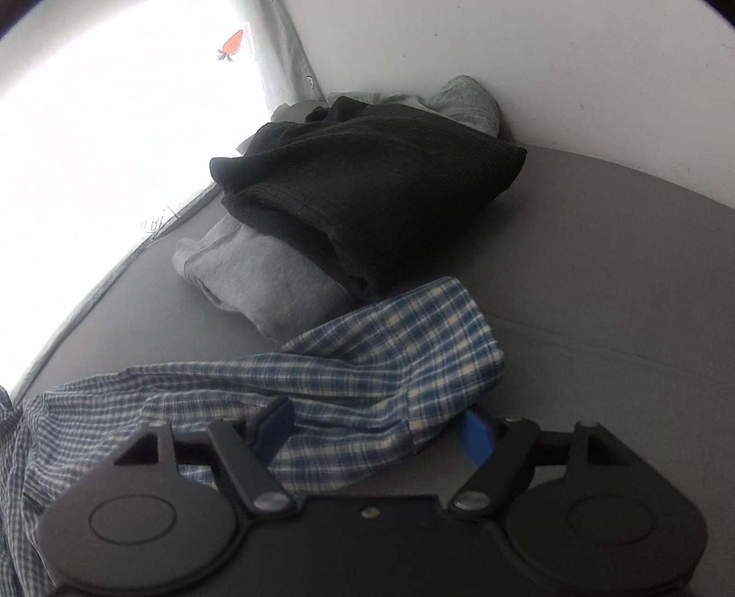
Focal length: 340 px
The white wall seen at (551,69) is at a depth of 22 centimetres.
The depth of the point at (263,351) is 22 centimetres.
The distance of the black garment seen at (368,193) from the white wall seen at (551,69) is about 23 centimetres.
